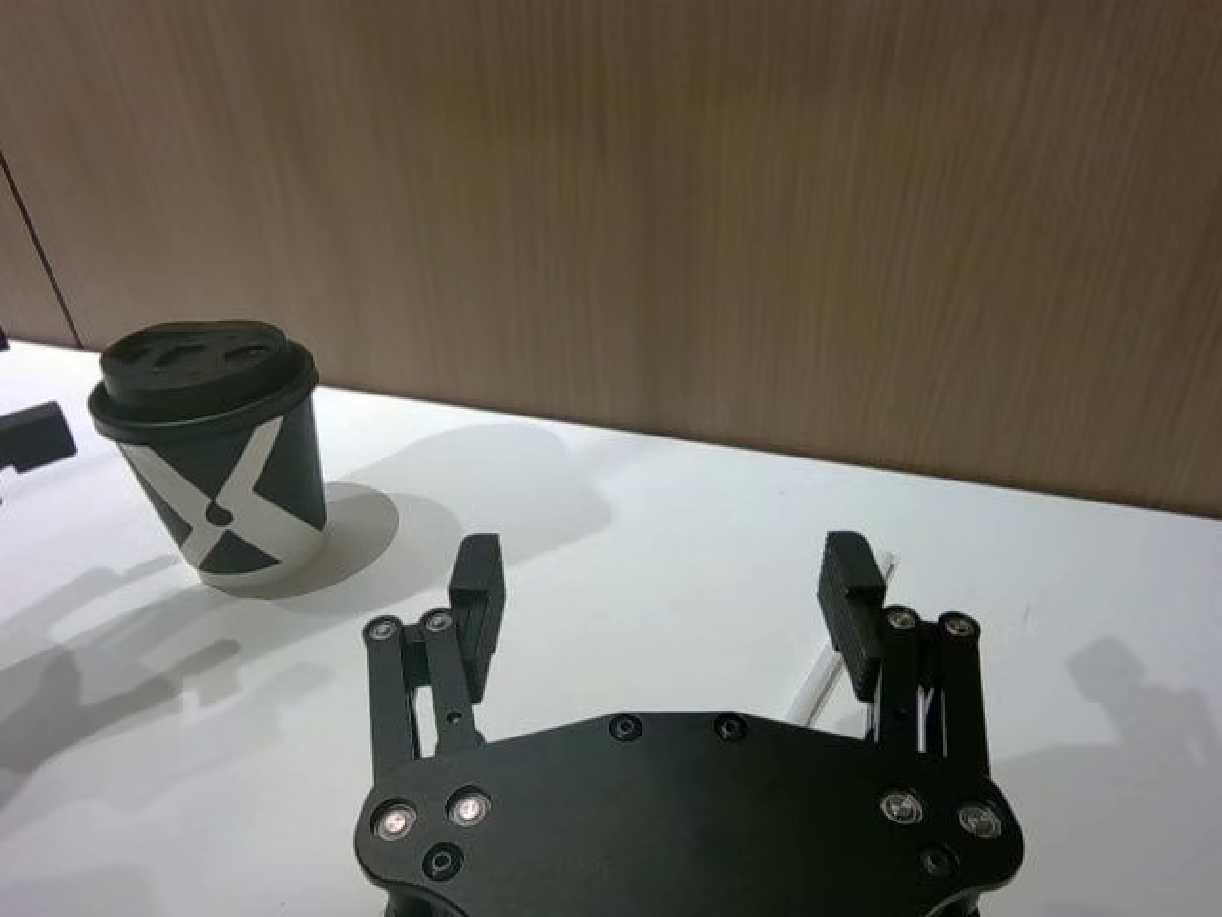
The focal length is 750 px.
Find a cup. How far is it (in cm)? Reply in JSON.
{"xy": [205, 409], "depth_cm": 29.7}
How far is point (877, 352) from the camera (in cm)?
38.7
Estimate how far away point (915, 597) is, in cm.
33.7
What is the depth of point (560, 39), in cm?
36.5
